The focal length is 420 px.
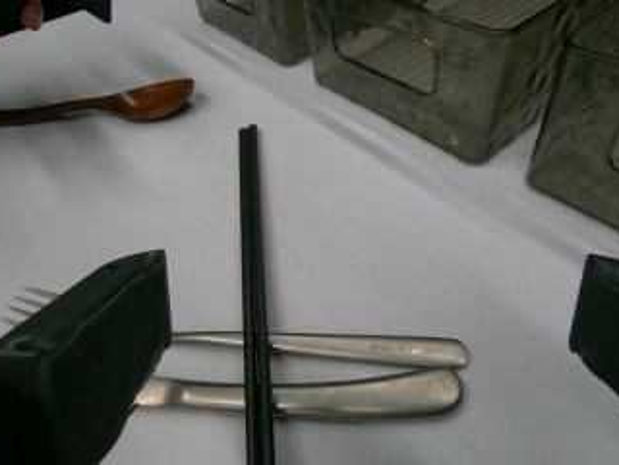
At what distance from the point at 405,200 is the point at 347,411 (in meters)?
0.116

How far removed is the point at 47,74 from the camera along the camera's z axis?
392 millimetres

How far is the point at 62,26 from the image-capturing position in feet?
1.539

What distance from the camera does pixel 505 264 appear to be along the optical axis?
190 millimetres

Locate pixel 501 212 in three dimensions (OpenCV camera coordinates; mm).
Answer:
(98, -10, 210)

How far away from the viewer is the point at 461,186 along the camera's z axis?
0.740 ft

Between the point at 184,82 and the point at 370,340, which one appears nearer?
the point at 370,340

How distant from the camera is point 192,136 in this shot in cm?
29.5

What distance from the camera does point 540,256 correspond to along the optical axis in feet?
0.622

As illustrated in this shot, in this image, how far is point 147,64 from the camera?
379 millimetres

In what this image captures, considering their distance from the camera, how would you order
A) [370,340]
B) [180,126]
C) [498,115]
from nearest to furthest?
[370,340] → [498,115] → [180,126]

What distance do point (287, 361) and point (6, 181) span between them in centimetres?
24.4

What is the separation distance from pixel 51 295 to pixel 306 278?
0.430 feet

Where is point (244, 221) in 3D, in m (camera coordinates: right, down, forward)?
(-0.034, -0.006, 0.227)

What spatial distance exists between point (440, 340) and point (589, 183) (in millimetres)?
104

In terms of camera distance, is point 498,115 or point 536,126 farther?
point 536,126

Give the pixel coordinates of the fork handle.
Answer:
[353,349]

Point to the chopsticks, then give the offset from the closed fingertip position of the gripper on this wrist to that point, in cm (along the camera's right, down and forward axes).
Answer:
(250,291), offset (-4.0, 2.1, 8.4)

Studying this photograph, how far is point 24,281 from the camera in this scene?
0.228m
